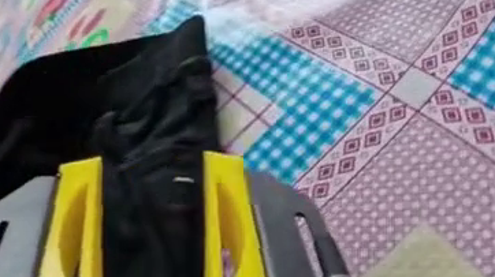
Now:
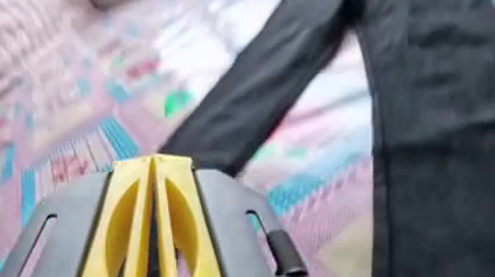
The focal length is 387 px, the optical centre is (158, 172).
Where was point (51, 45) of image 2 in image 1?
out of view
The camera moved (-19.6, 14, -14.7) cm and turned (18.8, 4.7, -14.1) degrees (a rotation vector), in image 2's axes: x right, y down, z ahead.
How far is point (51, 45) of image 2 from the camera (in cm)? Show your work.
In image 1: out of view, so can't triangulate
Estimated depth ~ 222.6 cm
